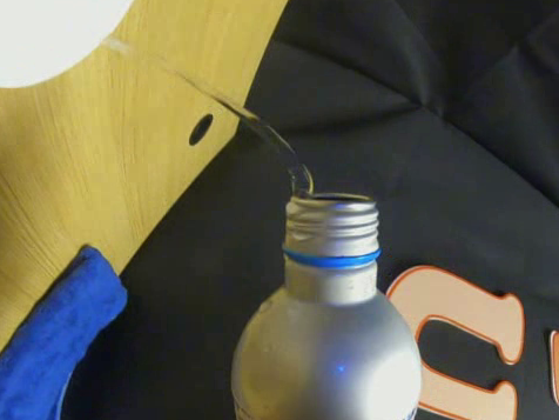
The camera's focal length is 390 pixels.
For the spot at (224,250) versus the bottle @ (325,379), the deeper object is the spot at (224,250).
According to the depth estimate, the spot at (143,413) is 0.370 m from the camera.
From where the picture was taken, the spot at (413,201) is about 0.648 m away.
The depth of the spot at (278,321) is 0.091 m.
